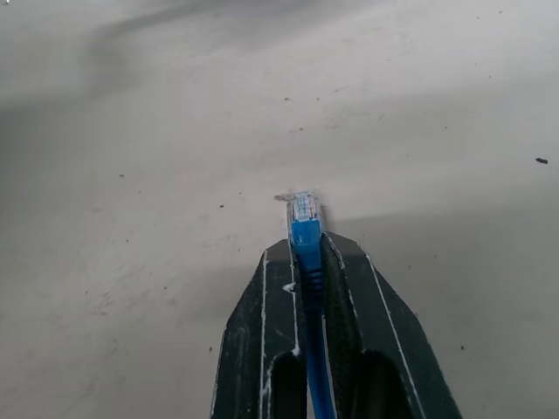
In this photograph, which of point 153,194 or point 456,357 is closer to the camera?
point 456,357

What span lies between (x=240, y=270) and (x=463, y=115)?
3.94 inches

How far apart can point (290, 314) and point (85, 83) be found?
159mm

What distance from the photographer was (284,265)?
0.253ft

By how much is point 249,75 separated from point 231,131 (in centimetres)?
3.4

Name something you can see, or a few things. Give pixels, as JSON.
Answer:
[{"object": "blue cable", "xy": [306, 229]}]

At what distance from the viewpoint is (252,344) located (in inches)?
2.39

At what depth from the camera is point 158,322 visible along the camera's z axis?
10.1 cm

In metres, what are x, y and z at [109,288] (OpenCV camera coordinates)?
(-0.052, 0.025, 0.109)

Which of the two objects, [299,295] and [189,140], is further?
[189,140]

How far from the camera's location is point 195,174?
0.419 ft

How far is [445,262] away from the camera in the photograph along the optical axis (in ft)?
0.32

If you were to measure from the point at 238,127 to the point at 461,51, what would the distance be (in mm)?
102

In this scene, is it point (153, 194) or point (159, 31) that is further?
point (159, 31)

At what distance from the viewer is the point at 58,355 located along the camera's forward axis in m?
0.10

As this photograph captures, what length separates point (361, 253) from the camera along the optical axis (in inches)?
3.20

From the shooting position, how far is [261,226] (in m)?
0.11

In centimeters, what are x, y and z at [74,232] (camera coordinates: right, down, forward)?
(-7.1, 0.8, 12.1)
